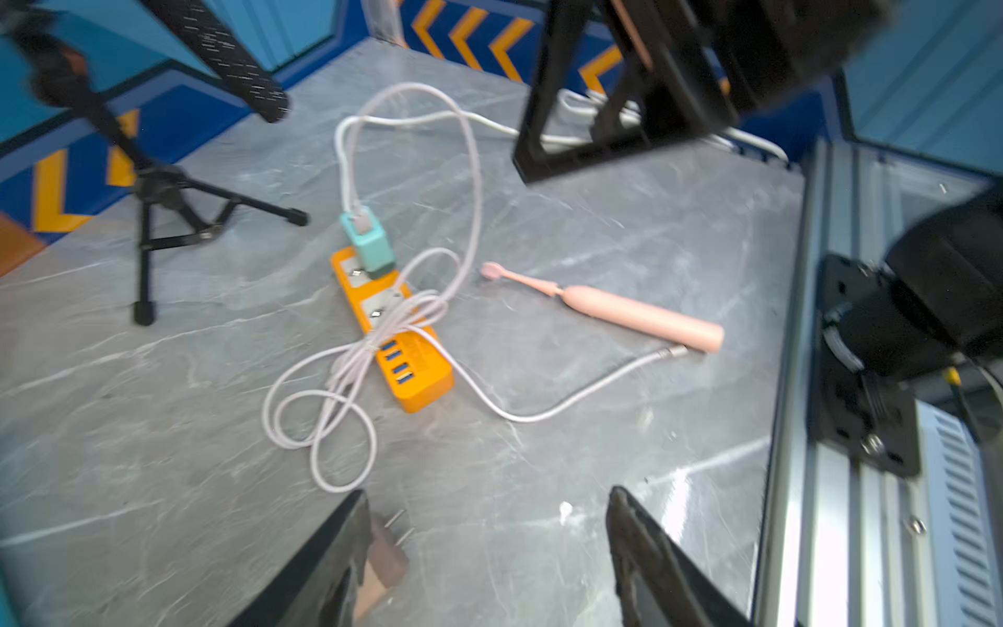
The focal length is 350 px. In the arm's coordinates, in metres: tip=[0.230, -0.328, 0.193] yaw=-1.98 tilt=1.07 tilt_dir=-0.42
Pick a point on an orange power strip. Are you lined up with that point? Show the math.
Orange power strip: at (416, 369)
Going straight down, the gripper lands at: (488, 542)
Error right in the image ~ -0.056 m
Error up in the image ~ 0.107 m
Image right, in the arm's axes = (cos(yaw), sin(yaw)) = (cos(-1.98), sin(-1.98)) = (-0.398, -0.917)
Image up, in the arm's axes = (-sin(yaw), cos(yaw)) = (0.917, -0.398)
Move = error right * image right + error up * image up = -0.056 * (-0.398, -0.917) + 0.107 * (0.917, -0.398) = (0.120, 0.009) m
Goal = tip + move = (0.230, -0.328) + (0.120, 0.009) = (0.350, -0.319) m
Distance to move = sqrt(0.120**2 + 0.009**2) = 0.120 m
Lined up (within 0.02 m)? 0.120 >= 0.02, so no
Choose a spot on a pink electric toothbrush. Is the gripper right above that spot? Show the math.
Pink electric toothbrush: at (597, 303)
Going straight down, the gripper lands at: (488, 542)
Error right in the image ~ 0.100 m
Error up in the image ~ 0.171 m
Image right, in the arm's axes = (cos(yaw), sin(yaw)) = (cos(-1.98), sin(-1.98)) = (-0.398, -0.917)
Image up, in the arm's axes = (-sin(yaw), cos(yaw)) = (0.917, -0.398)
Move = error right * image right + error up * image up = 0.100 * (-0.398, -0.917) + 0.171 * (0.917, -0.398) = (0.117, -0.160) m
Goal = tip + move = (0.230, -0.328) + (0.117, -0.160) = (0.347, -0.488) m
Distance to move = sqrt(0.117**2 + (-0.160)**2) = 0.198 m
Lined up (within 0.02 m)? 0.198 >= 0.02, so no
